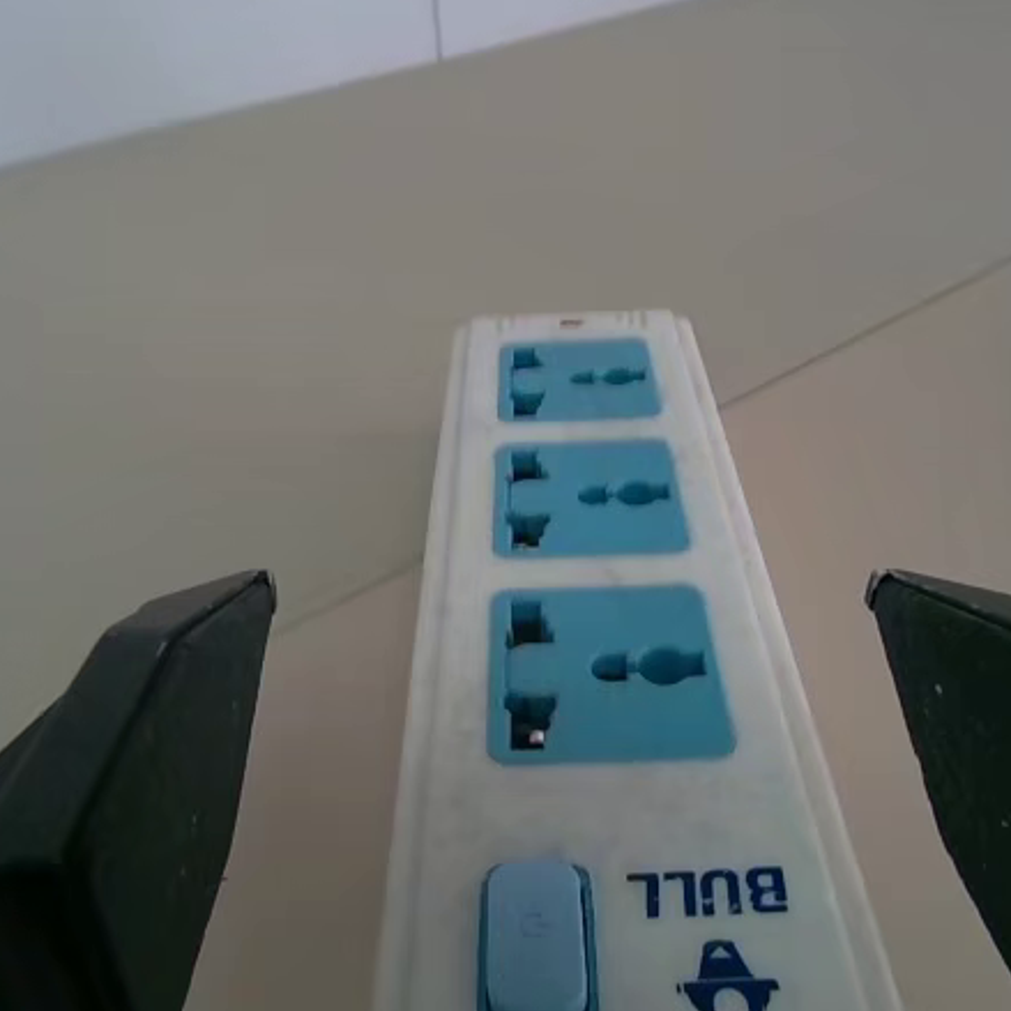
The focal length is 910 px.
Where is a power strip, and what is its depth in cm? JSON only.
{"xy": [627, 878], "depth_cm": 10.1}
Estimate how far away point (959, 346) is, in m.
0.27
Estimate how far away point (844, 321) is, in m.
0.28
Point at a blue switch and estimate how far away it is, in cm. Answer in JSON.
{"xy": [535, 998], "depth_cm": 8.9}
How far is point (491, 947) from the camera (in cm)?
9.4
